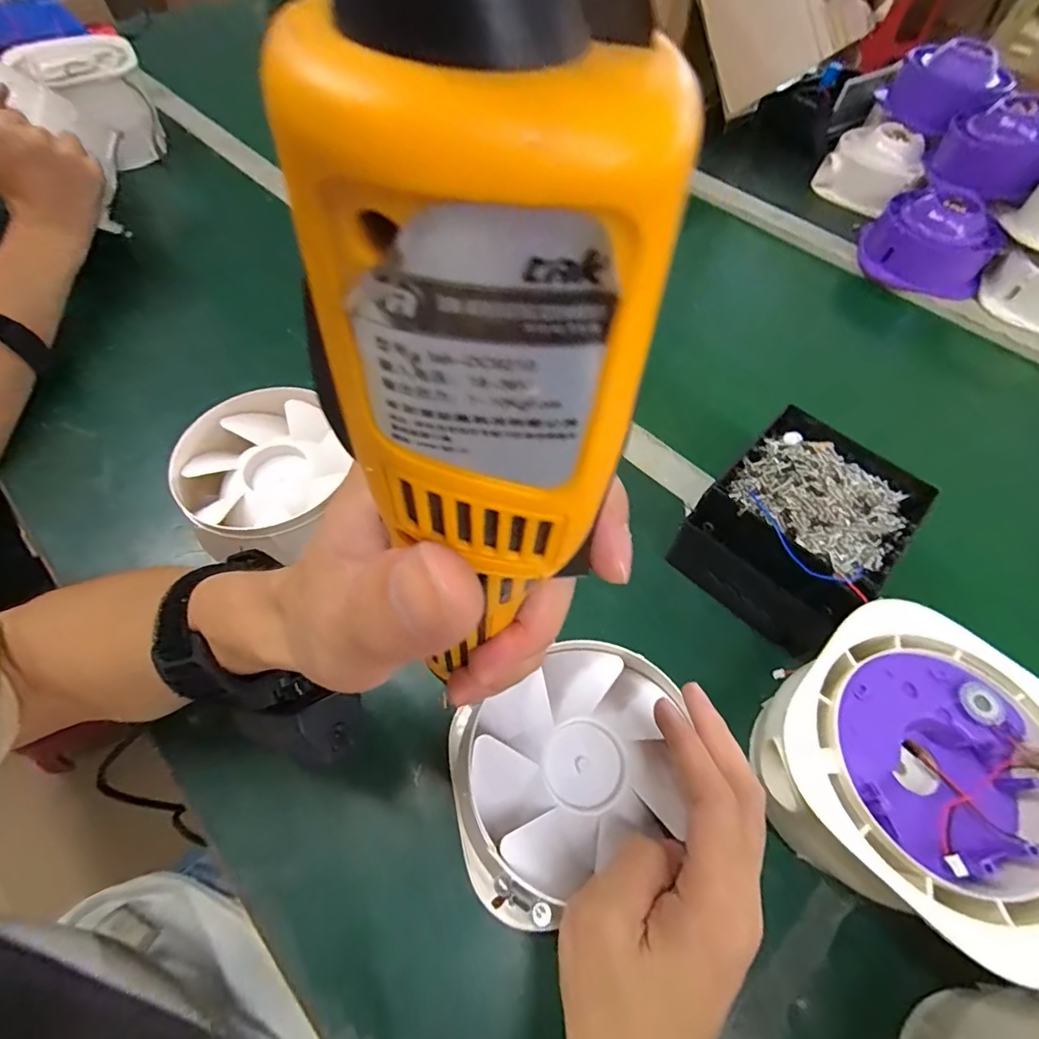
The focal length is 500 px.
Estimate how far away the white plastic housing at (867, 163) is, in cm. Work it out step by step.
Edge pixels: (899, 123), (846, 209)
Physical size ≈ 13.4 cm
Size in pixels = √((899 − 846)² + (209 − 123)²) = 101 px
Depth = focal length × physical size ÷ size in pixels = 500 × 13.4 ÷ 101 = 66.3 cm
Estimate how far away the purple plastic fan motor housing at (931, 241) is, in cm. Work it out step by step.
Edge pixels: (857, 244), (1005, 243)
Physical size ≈ 17.5 cm
Size in pixels = √((1005 − 857)² + (244 − 243)²) = 148 px
Depth = focal length × physical size ÷ size in pixels = 500 × 17.5 ÷ 148 = 59.1 cm
